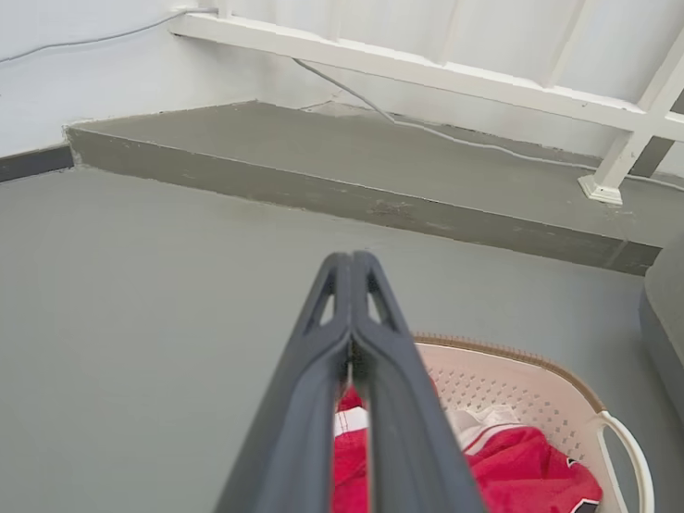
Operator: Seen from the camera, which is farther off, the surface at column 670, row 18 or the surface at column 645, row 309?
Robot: The surface at column 670, row 18.
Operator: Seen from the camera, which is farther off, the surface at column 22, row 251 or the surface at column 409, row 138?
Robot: The surface at column 409, row 138.
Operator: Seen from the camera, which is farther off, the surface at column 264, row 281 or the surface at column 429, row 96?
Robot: The surface at column 429, row 96.
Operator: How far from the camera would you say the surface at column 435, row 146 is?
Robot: 0.927 m.
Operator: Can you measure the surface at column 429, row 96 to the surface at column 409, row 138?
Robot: 0.148 m.
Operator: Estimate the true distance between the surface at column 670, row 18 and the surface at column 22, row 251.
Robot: 1.180 m.
